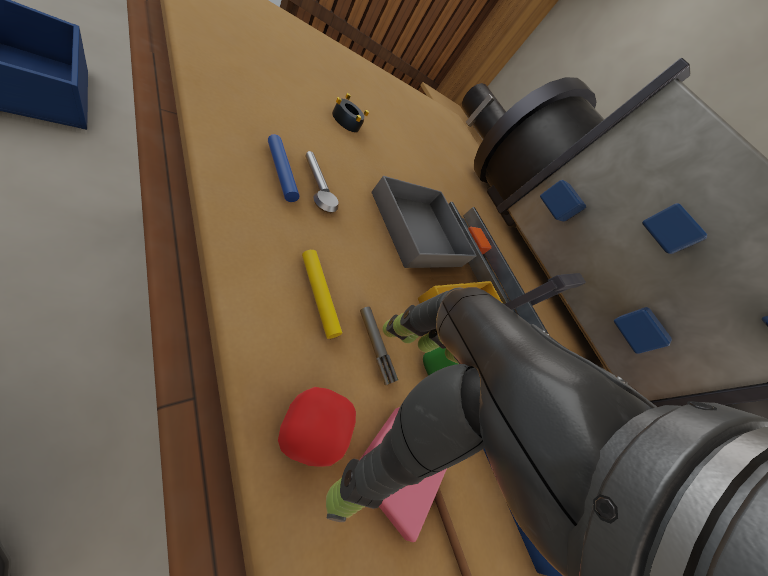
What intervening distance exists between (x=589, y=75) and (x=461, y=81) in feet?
4.020

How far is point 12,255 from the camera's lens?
79.7 centimetres

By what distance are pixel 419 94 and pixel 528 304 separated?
0.940m

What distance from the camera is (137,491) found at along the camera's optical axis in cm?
71.5

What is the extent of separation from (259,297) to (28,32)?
1.737 meters

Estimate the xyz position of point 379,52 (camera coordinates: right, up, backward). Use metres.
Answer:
(-0.047, 2.445, -2.830)

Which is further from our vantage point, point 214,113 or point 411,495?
point 214,113

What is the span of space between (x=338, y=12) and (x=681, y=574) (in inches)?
137.95

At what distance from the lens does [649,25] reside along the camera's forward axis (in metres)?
2.178

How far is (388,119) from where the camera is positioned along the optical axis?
78.0cm

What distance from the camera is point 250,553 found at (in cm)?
21.7

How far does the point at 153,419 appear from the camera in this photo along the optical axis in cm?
79.7

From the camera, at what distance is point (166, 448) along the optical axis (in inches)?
9.84

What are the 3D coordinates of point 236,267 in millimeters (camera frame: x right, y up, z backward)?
(-171, 24, -317)

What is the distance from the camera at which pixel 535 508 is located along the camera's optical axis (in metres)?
0.062

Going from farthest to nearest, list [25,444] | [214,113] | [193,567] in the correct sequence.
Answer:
[25,444] → [214,113] → [193,567]

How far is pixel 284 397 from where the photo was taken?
279 mm

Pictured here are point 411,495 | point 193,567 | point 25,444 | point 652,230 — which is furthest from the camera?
point 25,444

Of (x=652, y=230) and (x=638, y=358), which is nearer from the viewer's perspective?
(x=652, y=230)

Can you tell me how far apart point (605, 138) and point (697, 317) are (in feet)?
1.421

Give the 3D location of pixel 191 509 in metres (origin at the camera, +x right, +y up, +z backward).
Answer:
(-0.170, -0.195, -0.240)

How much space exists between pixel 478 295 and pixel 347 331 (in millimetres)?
257

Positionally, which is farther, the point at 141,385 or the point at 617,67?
the point at 617,67
